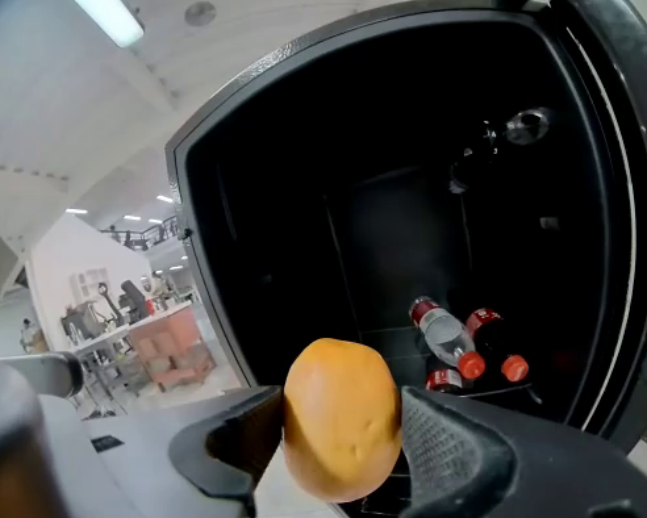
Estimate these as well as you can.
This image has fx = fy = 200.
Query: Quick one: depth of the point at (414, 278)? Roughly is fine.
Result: 41 centimeters
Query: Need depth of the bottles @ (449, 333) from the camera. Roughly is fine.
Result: 26 centimeters
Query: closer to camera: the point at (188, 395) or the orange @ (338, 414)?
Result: the orange @ (338, 414)
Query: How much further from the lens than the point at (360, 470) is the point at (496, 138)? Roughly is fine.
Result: 6 centimeters
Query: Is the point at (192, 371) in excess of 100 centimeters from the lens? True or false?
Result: true
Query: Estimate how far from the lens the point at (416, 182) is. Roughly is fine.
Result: 37 centimeters
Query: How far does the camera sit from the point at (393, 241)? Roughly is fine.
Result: 41 centimeters
